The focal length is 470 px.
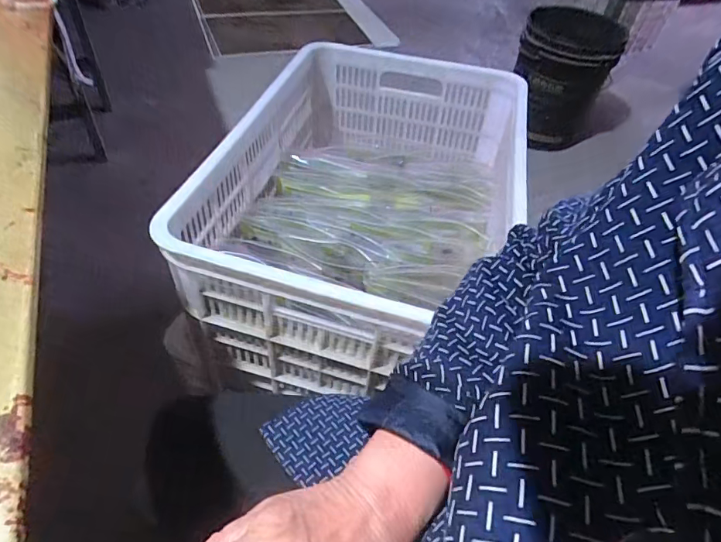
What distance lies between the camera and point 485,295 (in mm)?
347

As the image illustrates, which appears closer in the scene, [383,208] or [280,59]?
[383,208]

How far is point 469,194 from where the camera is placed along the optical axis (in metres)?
0.774

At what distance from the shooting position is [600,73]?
1.692 metres

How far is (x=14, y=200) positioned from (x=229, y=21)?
2.310 metres

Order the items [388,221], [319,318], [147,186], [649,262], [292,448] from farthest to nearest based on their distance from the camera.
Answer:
1. [147,186]
2. [388,221]
3. [319,318]
4. [292,448]
5. [649,262]

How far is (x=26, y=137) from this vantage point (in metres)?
0.451

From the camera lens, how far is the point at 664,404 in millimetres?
165

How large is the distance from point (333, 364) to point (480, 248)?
0.276 metres

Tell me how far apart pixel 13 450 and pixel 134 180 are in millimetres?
1629

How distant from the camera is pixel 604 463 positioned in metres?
0.162

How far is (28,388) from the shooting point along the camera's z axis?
292 mm

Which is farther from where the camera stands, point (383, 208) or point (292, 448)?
point (383, 208)

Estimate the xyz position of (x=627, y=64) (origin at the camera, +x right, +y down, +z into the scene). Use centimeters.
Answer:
(121.5, -94.0, 216.2)

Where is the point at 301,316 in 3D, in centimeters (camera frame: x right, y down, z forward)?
(-6.7, 5.1, 53.7)

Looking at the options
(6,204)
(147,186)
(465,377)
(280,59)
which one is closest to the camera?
(465,377)

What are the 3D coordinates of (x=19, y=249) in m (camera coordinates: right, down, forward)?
(-0.257, -0.016, 0.358)

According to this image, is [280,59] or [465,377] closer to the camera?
[465,377]

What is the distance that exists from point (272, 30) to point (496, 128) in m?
1.797

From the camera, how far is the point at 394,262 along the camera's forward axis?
26.23 inches

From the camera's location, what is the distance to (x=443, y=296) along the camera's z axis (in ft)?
2.087

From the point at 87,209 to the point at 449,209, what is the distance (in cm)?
144.7

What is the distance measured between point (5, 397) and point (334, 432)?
10.70 inches
